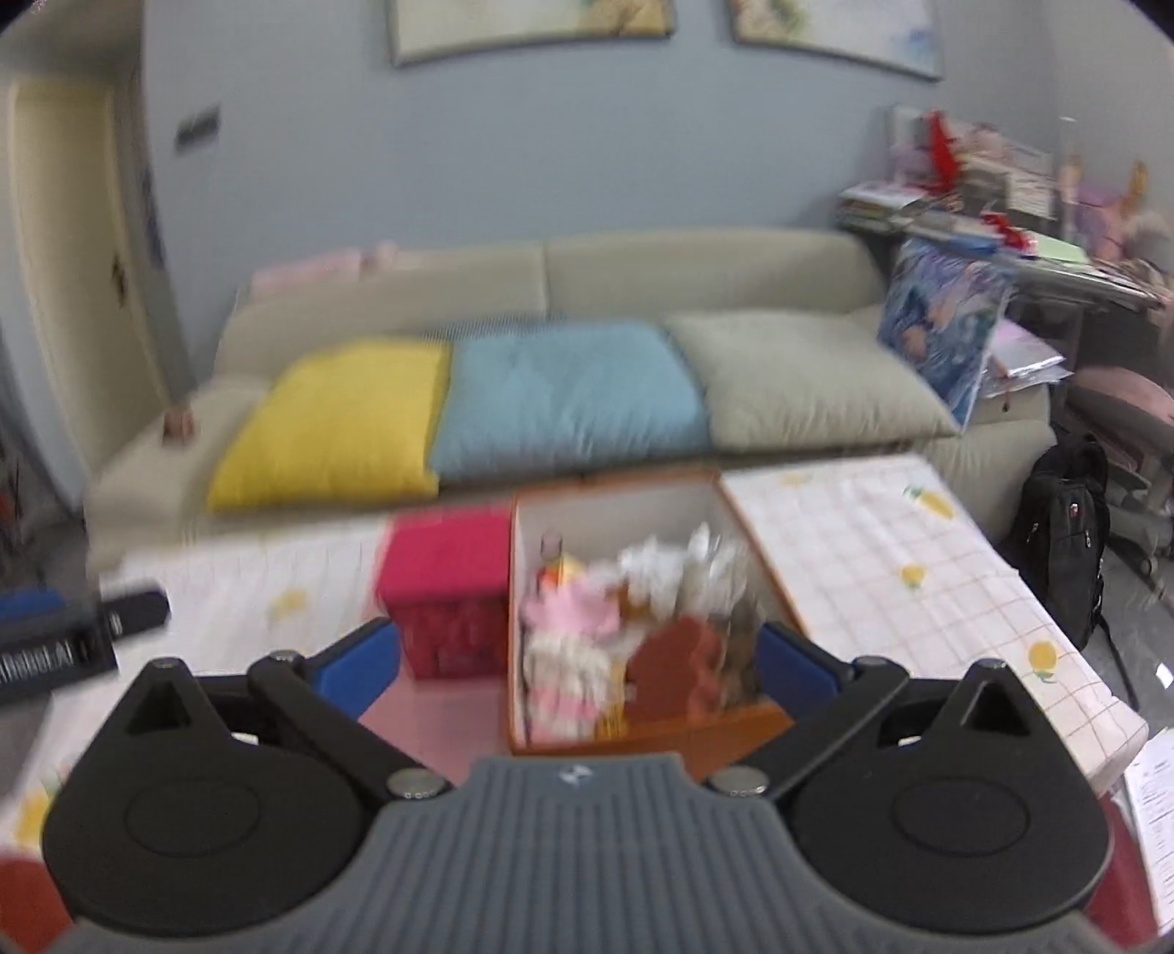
The blue cushion at 560,398 is at a depth of 810 mm.
The image puts the red box at 442,584 at a depth of 448 mm.
The blue cushion at 560,398 is roughly 396 mm across.
The physical length of the red box at 442,584 comes to roughly 163 mm.
